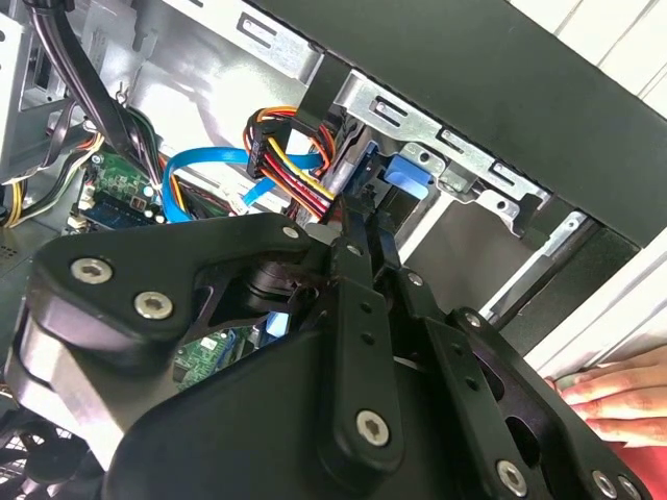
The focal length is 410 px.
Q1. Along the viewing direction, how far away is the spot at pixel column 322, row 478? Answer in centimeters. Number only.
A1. 6.2

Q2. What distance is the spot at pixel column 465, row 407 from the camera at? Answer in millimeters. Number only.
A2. 78

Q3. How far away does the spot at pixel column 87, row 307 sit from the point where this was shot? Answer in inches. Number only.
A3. 2.6

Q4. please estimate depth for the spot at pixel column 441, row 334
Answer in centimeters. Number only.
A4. 10.0

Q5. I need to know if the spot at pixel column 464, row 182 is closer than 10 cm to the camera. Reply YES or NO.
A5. NO.

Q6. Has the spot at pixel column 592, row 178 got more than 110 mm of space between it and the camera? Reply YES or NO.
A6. YES.

